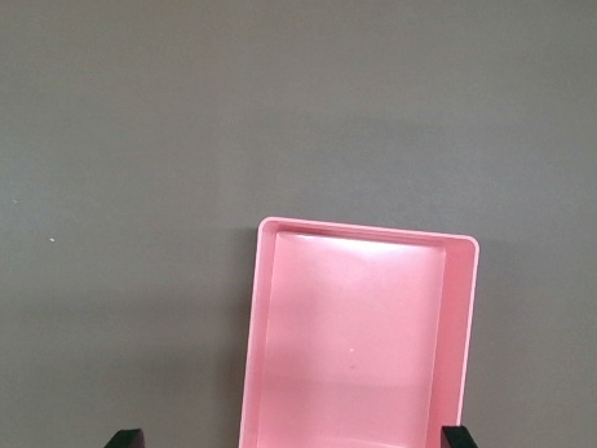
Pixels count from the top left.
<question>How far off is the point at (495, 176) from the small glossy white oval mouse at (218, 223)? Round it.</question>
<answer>no small glossy white oval mouse in view</answer>
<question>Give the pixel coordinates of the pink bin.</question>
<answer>(354, 367)</answer>
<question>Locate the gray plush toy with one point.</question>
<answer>not visible</answer>
